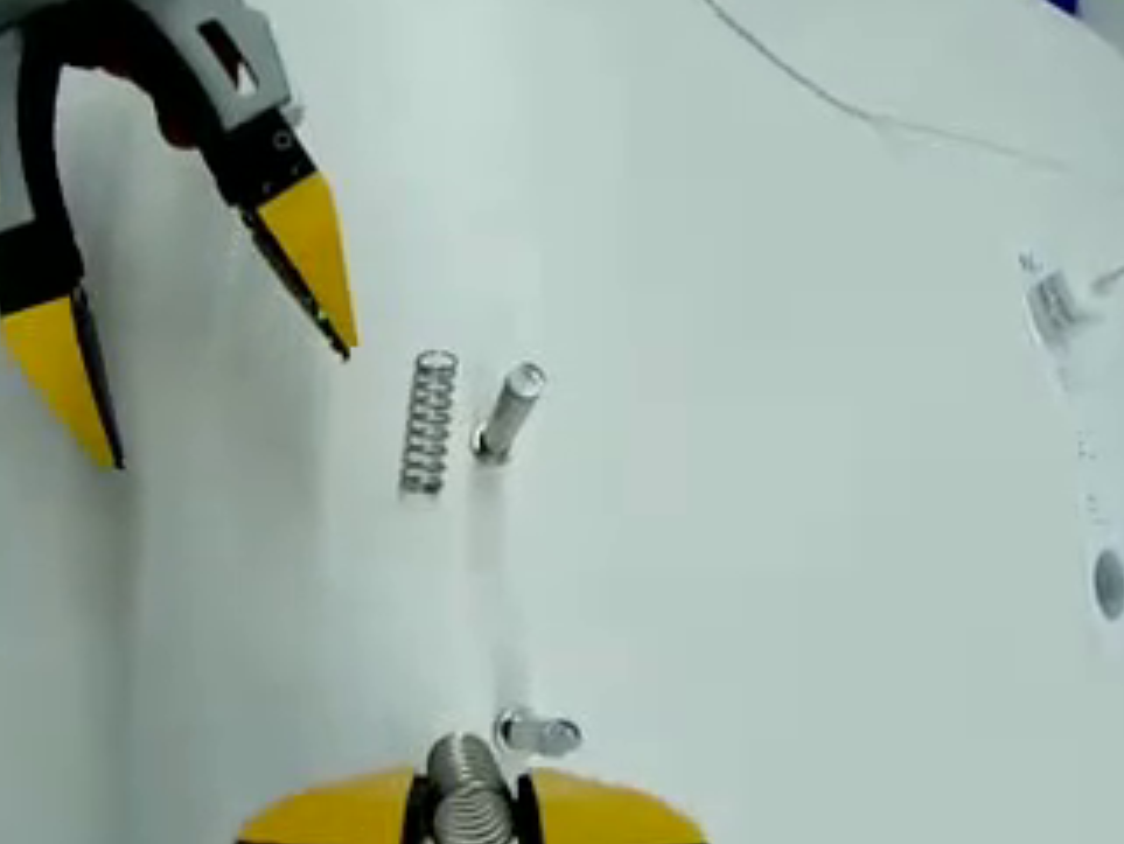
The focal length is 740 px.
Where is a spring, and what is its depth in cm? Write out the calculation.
Position in the image: (435, 369)
Endpoints: (420, 490), (437, 351)
Apparent size = √((437 − 420)² + (490 − 351)²) = 140 px
Physical size ≈ 5.4 cm
Depth = focal length × physical size ÷ apparent size = 740 × 5.4 ÷ 140 = 28.5 cm
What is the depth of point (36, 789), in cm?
20.4
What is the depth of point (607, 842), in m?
0.081
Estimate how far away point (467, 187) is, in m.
0.320
